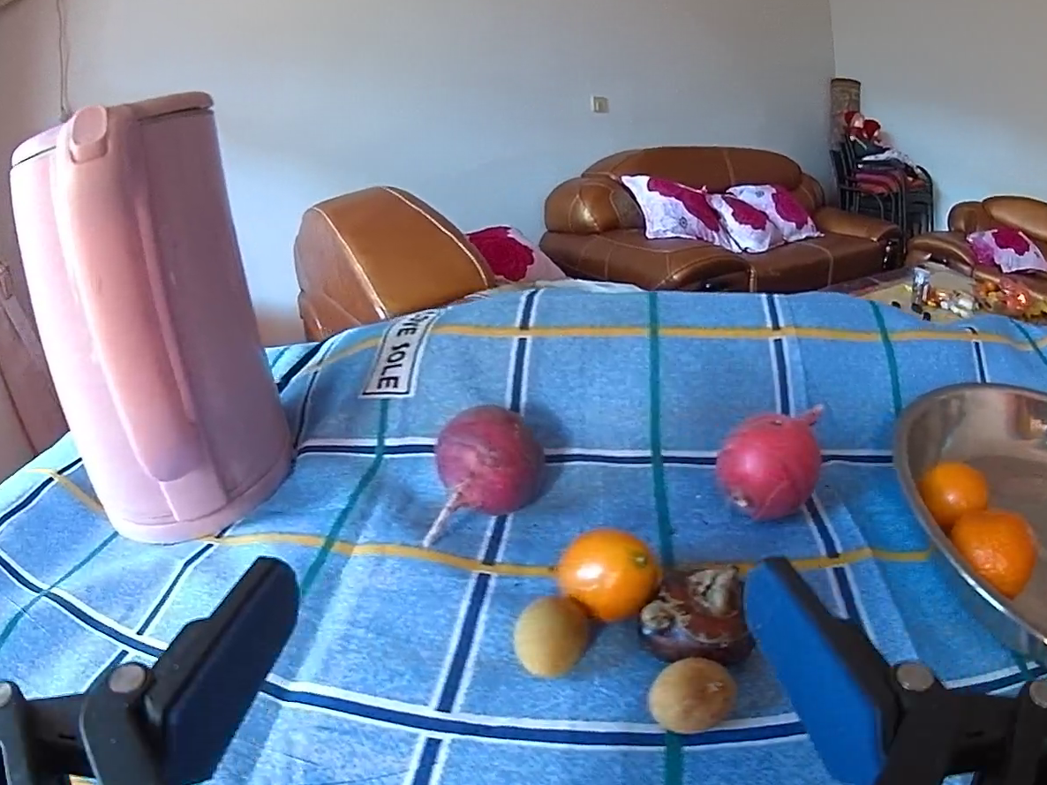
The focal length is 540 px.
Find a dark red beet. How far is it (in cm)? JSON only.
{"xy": [489, 459], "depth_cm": 23.9}
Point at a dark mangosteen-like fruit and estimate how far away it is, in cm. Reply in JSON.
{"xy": [697, 615], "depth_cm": 16.8}
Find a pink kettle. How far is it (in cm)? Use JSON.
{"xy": [146, 317], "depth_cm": 16.3}
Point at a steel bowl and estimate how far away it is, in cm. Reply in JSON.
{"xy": [967, 414], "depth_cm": 24.6}
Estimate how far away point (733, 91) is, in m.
2.859
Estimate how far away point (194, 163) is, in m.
0.208
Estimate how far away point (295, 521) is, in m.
0.258
